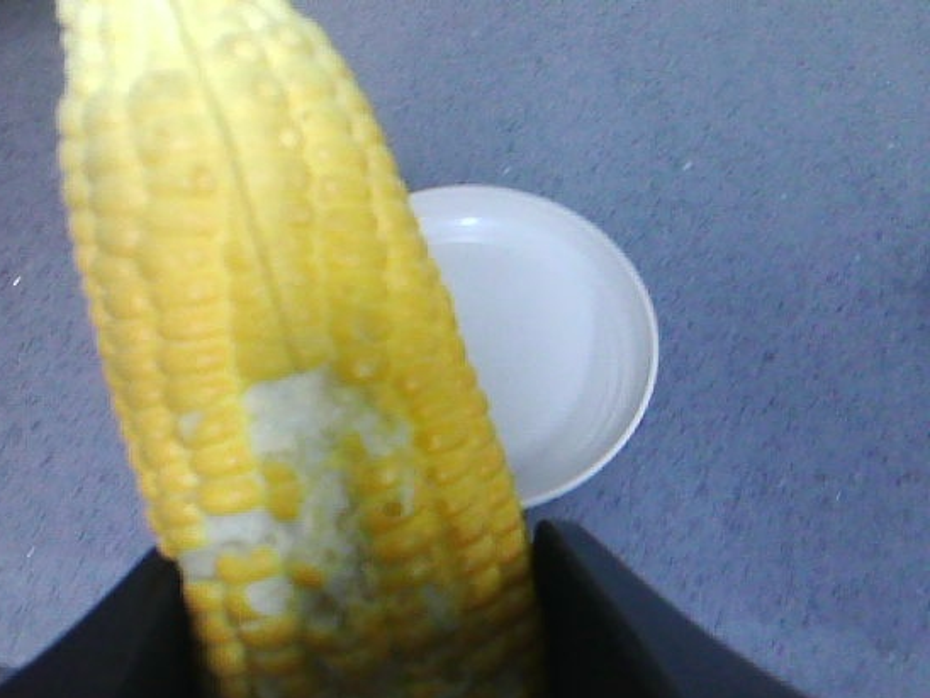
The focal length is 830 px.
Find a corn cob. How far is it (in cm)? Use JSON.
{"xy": [287, 391], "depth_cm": 9.3}
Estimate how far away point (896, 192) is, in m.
0.486
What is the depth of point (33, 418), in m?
0.465
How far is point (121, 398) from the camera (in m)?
0.100
